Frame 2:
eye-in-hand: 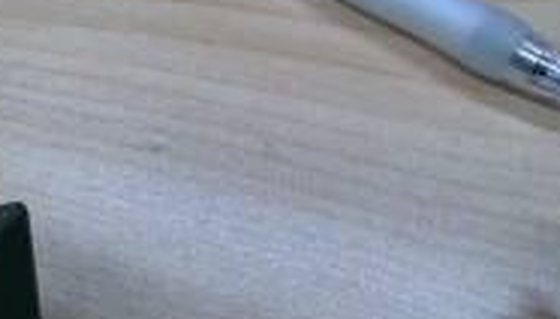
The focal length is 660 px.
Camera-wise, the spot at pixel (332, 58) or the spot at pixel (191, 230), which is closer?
The spot at pixel (191, 230)
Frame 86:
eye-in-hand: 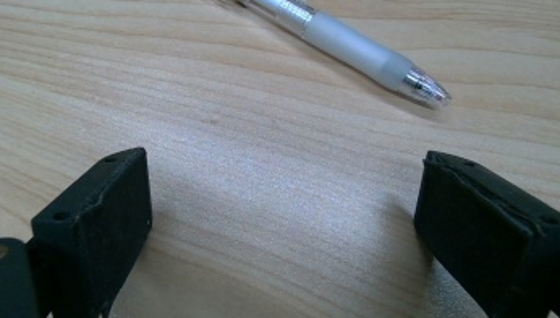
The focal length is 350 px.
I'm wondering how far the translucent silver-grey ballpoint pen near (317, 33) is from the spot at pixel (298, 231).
2.8 inches
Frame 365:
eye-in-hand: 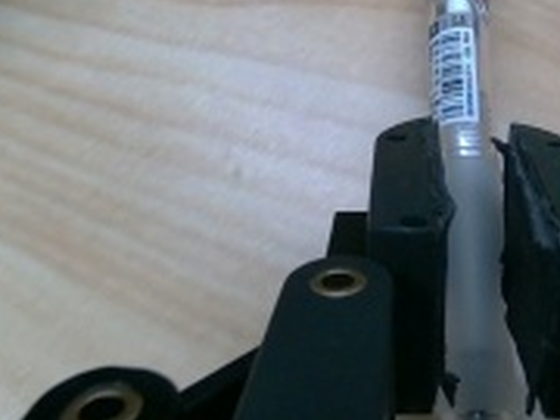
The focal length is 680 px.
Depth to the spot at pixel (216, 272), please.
5.0 inches
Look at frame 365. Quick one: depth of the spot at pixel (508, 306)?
3.4 inches
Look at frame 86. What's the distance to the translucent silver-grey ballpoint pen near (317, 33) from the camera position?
5.1 inches
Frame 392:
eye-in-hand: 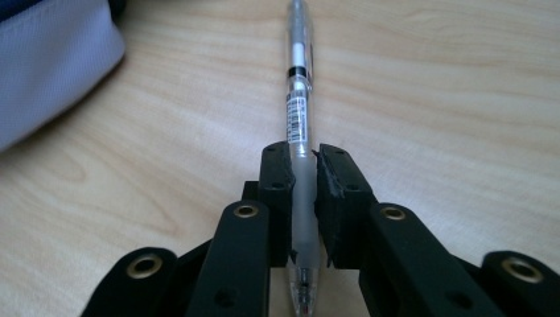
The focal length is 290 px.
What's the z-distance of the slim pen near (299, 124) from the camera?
4.0 inches
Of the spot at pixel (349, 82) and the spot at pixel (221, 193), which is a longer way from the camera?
The spot at pixel (349, 82)
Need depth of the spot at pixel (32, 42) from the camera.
4.2 inches
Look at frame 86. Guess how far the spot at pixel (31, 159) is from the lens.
4.2 inches
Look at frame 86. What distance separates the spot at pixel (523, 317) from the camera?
2.7 inches
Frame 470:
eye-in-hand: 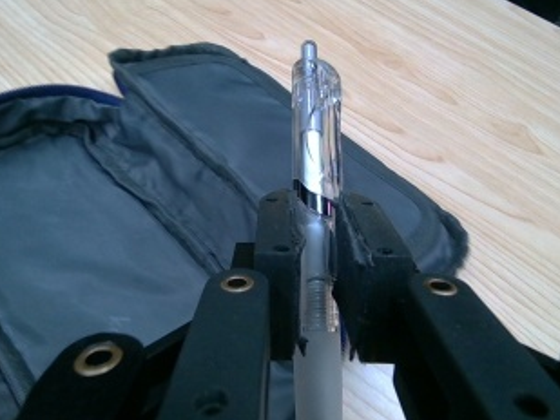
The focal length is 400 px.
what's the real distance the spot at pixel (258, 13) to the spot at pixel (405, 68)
5.1 inches
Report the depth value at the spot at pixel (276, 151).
8.5 inches
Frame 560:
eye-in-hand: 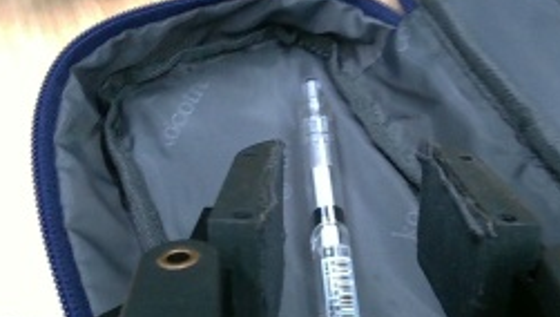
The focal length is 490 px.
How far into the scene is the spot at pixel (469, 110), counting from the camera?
6.3 inches
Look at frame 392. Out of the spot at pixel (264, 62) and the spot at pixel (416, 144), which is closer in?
The spot at pixel (416, 144)
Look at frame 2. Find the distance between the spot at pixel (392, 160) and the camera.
4.6 inches
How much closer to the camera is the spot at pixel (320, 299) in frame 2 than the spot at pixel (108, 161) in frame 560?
2.4 inches
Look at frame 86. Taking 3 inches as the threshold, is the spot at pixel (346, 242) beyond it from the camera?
Yes
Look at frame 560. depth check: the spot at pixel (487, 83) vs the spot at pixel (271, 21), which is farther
The spot at pixel (271, 21)
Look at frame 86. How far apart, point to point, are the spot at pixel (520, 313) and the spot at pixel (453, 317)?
1.2 inches
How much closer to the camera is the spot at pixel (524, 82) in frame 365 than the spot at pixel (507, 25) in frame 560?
1.9 inches
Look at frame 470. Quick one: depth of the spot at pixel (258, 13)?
12.9 inches
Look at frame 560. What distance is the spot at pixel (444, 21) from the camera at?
6.6 inches
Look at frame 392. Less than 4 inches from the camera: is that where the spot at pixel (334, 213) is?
Yes
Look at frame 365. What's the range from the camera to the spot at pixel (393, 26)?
5.7 inches
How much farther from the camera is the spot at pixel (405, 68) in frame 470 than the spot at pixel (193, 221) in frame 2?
7.8 inches
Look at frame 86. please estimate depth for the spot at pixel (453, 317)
3.7 inches
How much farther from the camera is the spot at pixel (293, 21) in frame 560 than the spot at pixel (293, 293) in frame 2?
3.3 inches
